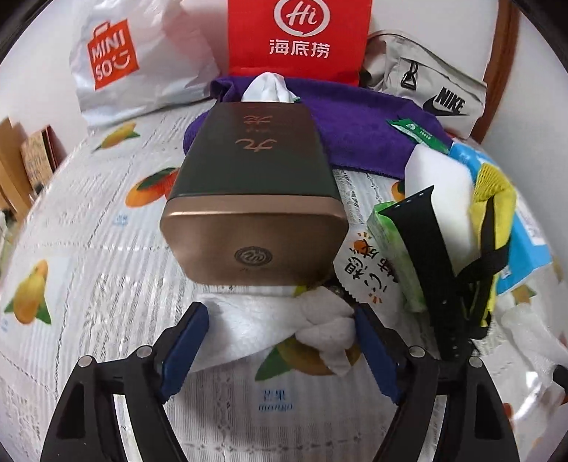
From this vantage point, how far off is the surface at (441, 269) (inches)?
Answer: 3.7 inches
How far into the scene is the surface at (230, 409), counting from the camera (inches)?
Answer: 3.3 inches
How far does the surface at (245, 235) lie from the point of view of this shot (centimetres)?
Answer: 9.3 centimetres
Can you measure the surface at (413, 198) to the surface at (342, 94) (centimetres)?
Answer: 31.7 centimetres
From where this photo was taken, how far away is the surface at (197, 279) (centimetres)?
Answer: 12.0 centimetres
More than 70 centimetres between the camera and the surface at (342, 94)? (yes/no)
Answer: no
